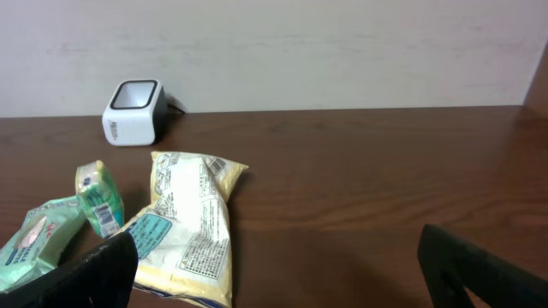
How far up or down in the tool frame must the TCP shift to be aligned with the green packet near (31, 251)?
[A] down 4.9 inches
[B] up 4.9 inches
[A]

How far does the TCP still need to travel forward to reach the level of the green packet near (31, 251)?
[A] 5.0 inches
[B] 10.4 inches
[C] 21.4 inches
[A]

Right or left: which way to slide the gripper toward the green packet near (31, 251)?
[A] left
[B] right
[A]

